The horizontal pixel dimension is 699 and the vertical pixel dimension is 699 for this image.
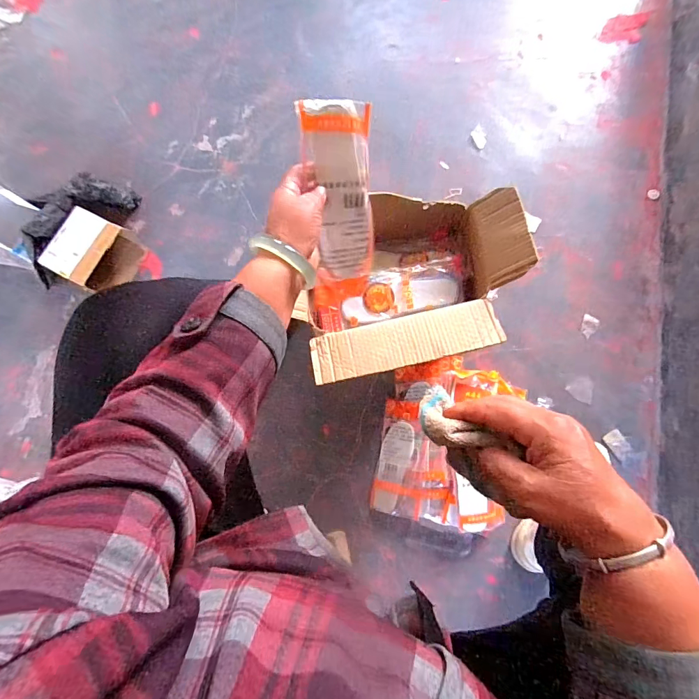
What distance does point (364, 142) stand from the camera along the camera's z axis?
0.431m

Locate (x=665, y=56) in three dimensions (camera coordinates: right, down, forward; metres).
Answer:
(0.724, -0.671, 0.911)

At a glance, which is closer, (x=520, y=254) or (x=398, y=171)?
(x=520, y=254)

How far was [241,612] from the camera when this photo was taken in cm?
20.9

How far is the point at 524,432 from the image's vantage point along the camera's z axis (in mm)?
262

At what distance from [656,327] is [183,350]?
85.2 centimetres

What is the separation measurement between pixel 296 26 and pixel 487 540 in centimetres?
116.6

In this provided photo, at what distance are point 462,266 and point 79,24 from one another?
1075 mm

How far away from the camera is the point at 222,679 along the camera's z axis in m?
0.169

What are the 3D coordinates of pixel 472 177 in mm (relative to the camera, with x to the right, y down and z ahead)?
(263, -367, 849)

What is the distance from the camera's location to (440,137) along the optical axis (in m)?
0.867

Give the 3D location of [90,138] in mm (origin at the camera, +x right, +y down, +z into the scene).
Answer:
(-580, -472, 889)

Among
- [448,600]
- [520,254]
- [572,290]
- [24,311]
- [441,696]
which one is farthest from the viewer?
[24,311]

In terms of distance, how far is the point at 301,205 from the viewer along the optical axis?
379mm

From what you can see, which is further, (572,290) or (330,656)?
(572,290)

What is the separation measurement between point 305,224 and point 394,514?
0.534 meters

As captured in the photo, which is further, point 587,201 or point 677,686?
point 587,201

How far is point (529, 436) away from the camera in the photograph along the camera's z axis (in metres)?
0.260

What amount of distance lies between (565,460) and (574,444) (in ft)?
0.040

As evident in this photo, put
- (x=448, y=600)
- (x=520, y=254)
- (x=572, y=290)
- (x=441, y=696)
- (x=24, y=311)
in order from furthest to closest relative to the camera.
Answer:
(x=24, y=311)
(x=572, y=290)
(x=448, y=600)
(x=520, y=254)
(x=441, y=696)

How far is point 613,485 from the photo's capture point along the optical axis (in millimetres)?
236

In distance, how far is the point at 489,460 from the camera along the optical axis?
277 mm

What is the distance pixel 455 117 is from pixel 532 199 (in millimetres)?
256
